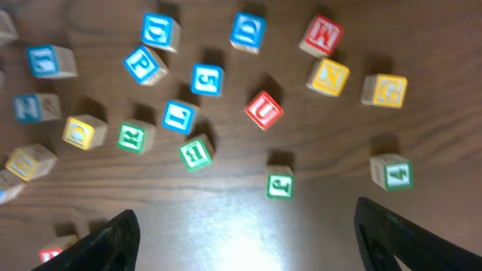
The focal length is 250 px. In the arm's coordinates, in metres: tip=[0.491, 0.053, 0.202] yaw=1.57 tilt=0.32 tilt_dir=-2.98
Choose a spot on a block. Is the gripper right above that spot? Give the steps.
Block: pixel (384, 86)
Spot straight below the gripper: (248, 144)
Offset right in the picture ≈ 0.141 m
Offset up in the picture ≈ 0.068 m
Picture right, in the arm's axes = (cos(yaw), sin(yaw)) = (cos(1.57), sin(1.57)) = (0.001, 1.000)
Picture up, in the arm's axes = (-sin(yaw), cos(yaw)) = (-1.000, 0.001)
Move = offset right · picture right + offset up · picture up = 0.141 · (0.001, 1.000) + 0.068 · (-1.000, 0.001) = (-0.068, 0.141) m
Goal = tip + move = (0.491, 0.053) + (-0.068, 0.141) = (0.423, 0.194) m
Length of the move = √((-0.068)² + 0.141²) = 0.157 m
Lined up (within 0.02 m)? 0.157 ≥ 0.02, so no
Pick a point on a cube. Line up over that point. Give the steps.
Cube: pixel (390, 166)
Spot straight below the gripper: (248, 144)
Offset right in the picture ≈ 0.157 m
Offset up in the picture ≈ -0.018 m
Picture right, in the arm's axes = (cos(yaw), sin(yaw)) = (cos(1.57), sin(1.57)) = (0.001, 1.000)
Picture up, in the arm's axes = (-sin(yaw), cos(yaw)) = (-1.000, 0.001)
Move = offset right · picture right + offset up · picture up = 0.157 · (0.001, 1.000) + (-0.018) · (-1.000, 0.001) = (0.018, 0.157) m
Goal = tip + move = (0.491, 0.053) + (0.018, 0.157) = (0.509, 0.210) m
Length of the move = √(0.018² + 0.157²) = 0.158 m
Lined up already (within 0.02 m)? 0.158 ≥ 0.02, so no
